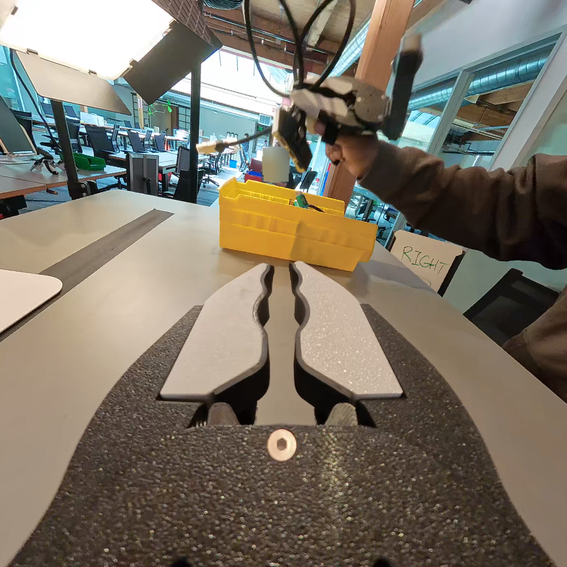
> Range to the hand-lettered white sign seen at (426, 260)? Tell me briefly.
The hand-lettered white sign seen at (426, 260) sits about 86.9 centimetres away.
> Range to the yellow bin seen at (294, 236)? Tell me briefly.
The yellow bin seen at (294, 236) sits about 42.4 centimetres away.
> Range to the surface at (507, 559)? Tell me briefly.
The surface at (507, 559) sits about 3.7 centimetres away.
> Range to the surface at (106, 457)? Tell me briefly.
The surface at (106, 457) sits about 5.1 centimetres away.
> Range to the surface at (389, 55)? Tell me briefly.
The surface at (389, 55) sits about 141.0 centimetres away.
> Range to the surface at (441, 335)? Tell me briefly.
The surface at (441, 335) sits about 34.5 centimetres away.
